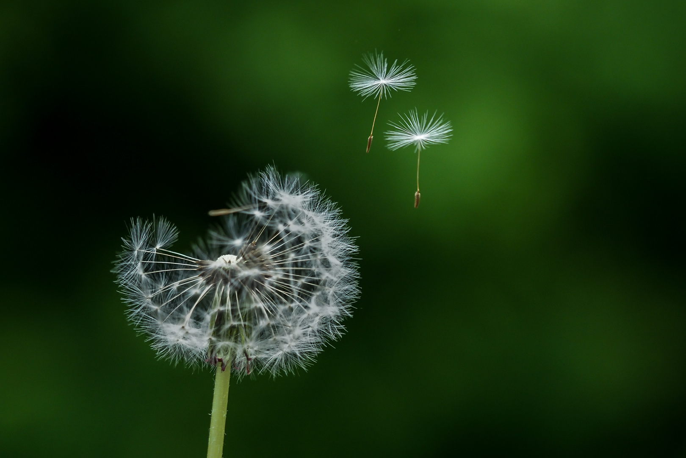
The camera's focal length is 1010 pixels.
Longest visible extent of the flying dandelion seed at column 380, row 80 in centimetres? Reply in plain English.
It comes to about 1.6 centimeters.

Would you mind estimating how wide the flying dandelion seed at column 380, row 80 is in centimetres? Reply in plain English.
About 1.0 centimeters.

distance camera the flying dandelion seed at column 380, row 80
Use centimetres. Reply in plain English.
Its depth is about 16.3 centimeters.

